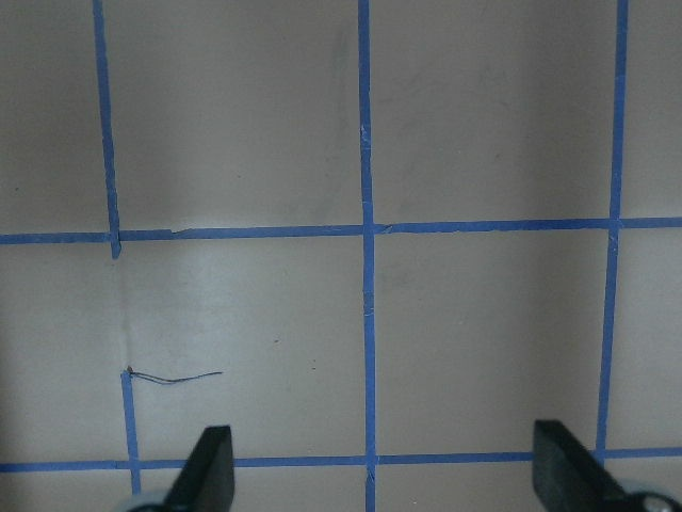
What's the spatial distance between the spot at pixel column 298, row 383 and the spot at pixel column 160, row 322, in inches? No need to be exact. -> ~6 inches
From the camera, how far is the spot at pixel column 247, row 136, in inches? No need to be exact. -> ~18 inches
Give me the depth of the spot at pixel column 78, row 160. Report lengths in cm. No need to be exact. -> ~47 centimetres
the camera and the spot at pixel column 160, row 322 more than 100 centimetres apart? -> No
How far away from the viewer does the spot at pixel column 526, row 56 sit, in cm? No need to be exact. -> ~46 centimetres
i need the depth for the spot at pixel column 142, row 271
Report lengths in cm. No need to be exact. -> ~49 centimetres
